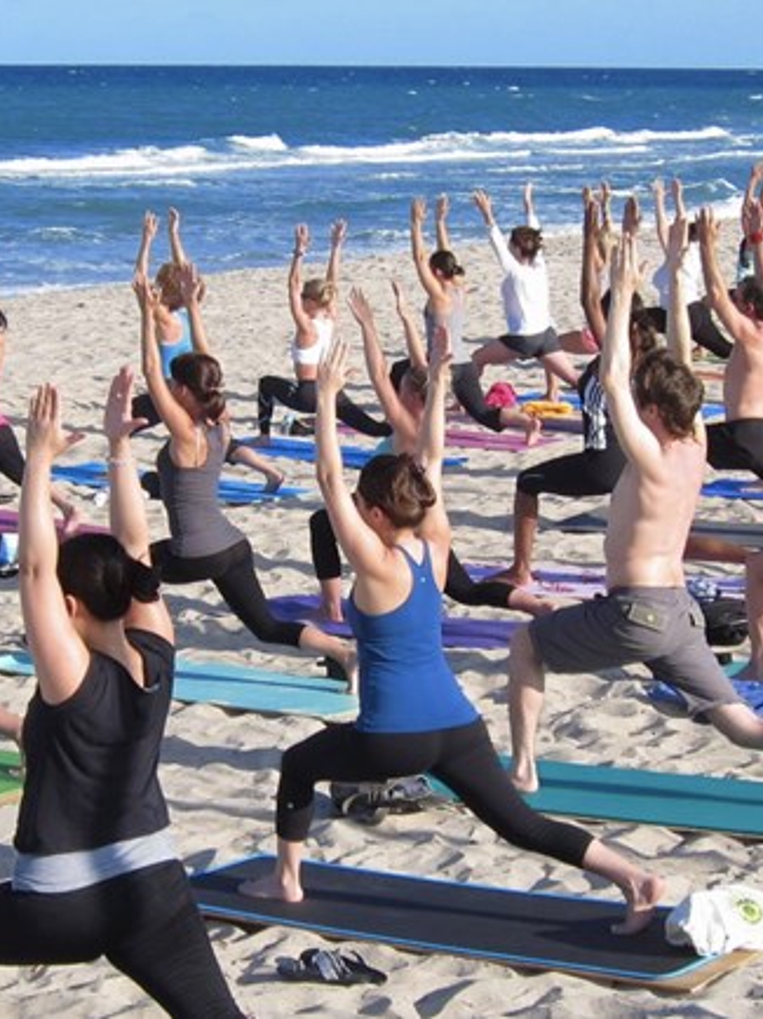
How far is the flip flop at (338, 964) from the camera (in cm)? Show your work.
Edge pixels: (276, 964), (385, 974)
Physical size ≈ 31.0 cm
Size in the image = √((385 − 276)² + (974 − 964)²) = 109 px
Focal length ≈ 2160 px
Depth = focal length × physical size ÷ size in the image = 2160 × 31.0 ÷ 109 = 614.3 cm
